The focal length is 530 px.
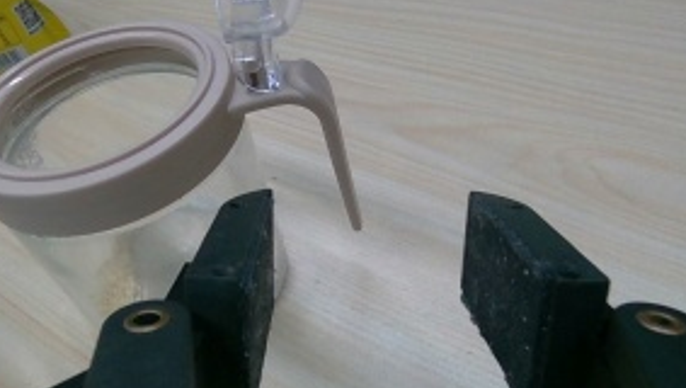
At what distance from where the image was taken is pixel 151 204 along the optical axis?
0.130m

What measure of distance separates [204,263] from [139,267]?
0.256 feet

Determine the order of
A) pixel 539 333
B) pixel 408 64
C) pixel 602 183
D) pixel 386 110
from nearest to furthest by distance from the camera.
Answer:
1. pixel 539 333
2. pixel 602 183
3. pixel 386 110
4. pixel 408 64

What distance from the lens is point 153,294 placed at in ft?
0.509

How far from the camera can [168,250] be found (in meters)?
0.145

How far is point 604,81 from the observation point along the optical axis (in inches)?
10.83

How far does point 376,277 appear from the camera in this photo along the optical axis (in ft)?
0.679

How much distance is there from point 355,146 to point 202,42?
115 millimetres

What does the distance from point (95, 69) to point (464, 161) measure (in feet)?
0.522

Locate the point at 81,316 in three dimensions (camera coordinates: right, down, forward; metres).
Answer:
(-0.106, 0.049, 0.207)

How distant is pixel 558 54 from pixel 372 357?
205mm

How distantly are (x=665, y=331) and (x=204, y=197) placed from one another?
4.31 inches

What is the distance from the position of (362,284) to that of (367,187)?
0.170 feet

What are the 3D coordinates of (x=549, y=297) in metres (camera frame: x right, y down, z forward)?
(0.029, 0.014, 0.075)

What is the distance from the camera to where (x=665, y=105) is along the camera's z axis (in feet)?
0.848

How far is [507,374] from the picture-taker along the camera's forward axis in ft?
0.288

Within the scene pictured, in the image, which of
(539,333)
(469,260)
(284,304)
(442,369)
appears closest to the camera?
(539,333)

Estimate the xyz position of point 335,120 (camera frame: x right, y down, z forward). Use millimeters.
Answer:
(-2, -22, 156)

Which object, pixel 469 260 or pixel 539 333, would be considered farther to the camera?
pixel 469 260

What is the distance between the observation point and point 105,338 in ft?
0.213

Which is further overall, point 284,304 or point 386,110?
point 386,110

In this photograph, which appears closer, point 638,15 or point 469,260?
point 469,260

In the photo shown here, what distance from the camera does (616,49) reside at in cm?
29.3
